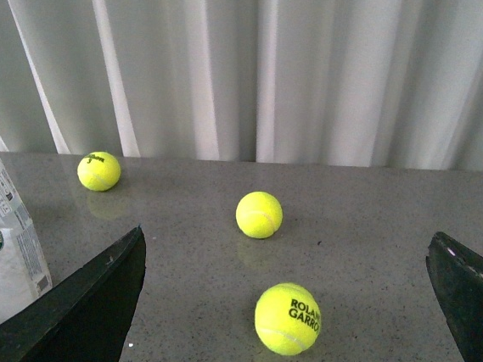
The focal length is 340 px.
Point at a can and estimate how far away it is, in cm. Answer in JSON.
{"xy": [7, 253], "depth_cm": 32.0}
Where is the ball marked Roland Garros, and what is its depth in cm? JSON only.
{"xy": [288, 317], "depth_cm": 31.8}
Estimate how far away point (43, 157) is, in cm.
71.6
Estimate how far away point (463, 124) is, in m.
0.645
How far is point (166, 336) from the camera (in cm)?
36.5
